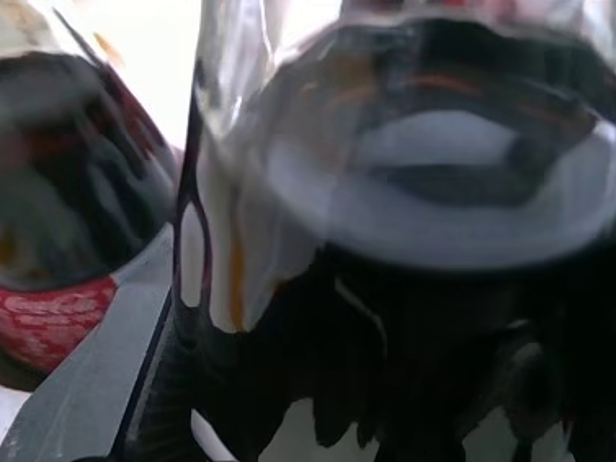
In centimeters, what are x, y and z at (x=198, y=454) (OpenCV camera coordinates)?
(-1.3, 2.6, 7.6)

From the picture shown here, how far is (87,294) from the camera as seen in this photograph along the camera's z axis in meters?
0.132

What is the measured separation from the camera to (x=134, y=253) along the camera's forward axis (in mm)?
134

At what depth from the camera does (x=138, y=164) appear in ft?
0.431

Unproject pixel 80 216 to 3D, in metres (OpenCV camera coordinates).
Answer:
(-0.044, -0.003, 0.126)

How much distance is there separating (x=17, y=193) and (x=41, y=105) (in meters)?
0.017

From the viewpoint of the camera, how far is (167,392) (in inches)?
2.70

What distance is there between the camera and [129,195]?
0.131m

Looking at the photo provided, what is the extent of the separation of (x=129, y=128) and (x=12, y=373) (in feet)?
0.197

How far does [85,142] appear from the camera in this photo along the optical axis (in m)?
0.122

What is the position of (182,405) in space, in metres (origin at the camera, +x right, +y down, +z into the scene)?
(-0.014, 0.019, 0.071)

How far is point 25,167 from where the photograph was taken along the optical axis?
118 millimetres

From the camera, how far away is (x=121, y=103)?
127mm

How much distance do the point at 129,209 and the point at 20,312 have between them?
0.100 feet

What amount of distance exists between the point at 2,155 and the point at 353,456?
3.48 inches

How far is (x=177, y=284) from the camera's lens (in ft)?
0.230
